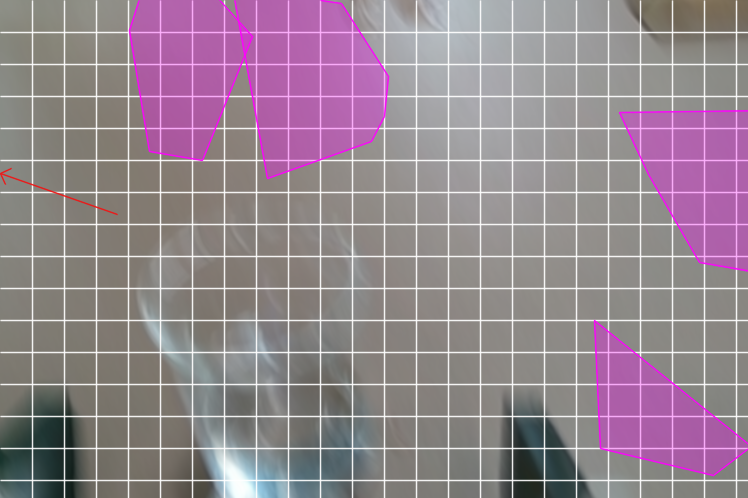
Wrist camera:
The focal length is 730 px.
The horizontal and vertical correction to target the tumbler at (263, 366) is one centimetre left and zero centimetres up.
